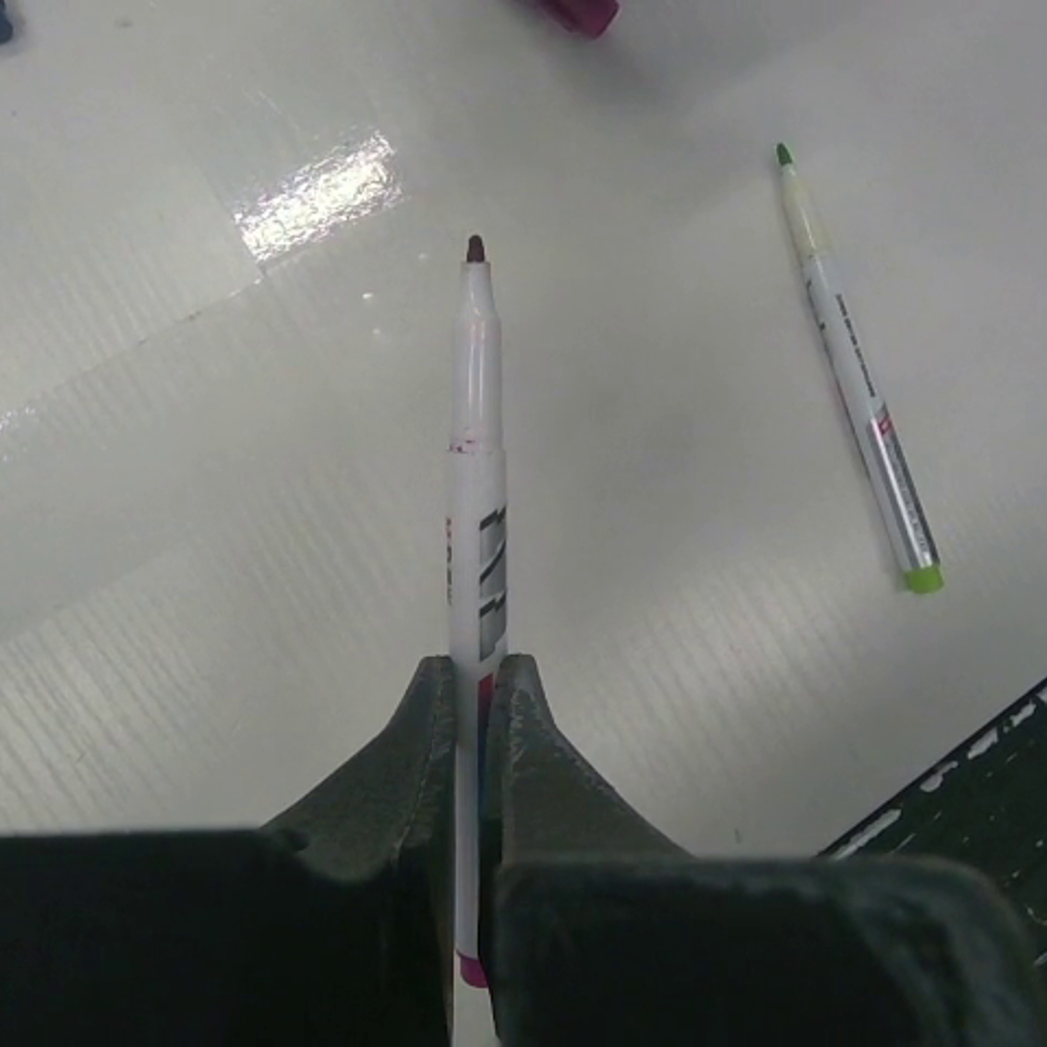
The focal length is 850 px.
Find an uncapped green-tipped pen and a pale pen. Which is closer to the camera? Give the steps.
Uncapped green-tipped pen: at (856, 374), depth ~ 24.0 cm
Pale pen: at (478, 472), depth ~ 13.1 cm
Depths: 13.1 < 24.0
Answer: pale pen
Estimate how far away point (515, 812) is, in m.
0.081
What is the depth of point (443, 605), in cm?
22.0
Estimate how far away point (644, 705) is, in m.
0.229
